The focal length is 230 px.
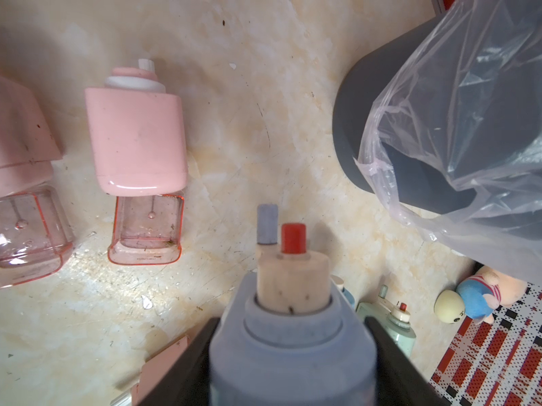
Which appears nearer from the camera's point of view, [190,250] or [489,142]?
[489,142]

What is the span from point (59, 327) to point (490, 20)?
0.389m

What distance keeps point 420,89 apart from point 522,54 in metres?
0.051

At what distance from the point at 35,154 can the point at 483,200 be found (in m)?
0.291

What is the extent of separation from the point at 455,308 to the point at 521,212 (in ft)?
1.600

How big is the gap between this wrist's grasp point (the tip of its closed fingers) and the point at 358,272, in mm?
326

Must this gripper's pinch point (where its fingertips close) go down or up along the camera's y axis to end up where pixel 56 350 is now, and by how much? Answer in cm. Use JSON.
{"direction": "down", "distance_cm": 7.9}

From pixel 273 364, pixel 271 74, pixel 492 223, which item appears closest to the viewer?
pixel 273 364

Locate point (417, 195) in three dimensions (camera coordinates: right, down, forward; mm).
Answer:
(141, -7, 209)

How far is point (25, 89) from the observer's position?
181 mm

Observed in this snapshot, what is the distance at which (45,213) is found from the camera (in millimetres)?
210

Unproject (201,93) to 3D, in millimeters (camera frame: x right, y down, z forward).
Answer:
(-69, -103, 237)

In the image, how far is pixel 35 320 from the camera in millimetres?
223

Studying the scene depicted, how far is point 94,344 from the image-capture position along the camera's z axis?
9.63 inches

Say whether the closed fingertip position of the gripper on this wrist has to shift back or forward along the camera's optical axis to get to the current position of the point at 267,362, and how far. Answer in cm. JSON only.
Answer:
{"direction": "back", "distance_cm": 3.3}

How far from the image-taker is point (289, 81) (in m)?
0.269

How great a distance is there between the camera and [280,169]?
0.287 m

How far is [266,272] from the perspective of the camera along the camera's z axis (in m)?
0.073

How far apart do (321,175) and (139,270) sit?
0.236 m

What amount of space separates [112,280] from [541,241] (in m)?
0.343

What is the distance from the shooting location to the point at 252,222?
0.286m

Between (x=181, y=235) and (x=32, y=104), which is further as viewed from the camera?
(x=181, y=235)

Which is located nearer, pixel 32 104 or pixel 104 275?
pixel 32 104

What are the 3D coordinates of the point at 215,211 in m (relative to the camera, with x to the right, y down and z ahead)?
(-0.061, 0.009, 0.266)

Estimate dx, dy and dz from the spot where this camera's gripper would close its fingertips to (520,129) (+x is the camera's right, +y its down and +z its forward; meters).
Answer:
(0.122, -0.086, 0.012)

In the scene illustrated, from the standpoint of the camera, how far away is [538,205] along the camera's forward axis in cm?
11.4

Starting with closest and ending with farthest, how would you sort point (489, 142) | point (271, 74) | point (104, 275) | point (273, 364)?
point (273, 364), point (489, 142), point (104, 275), point (271, 74)
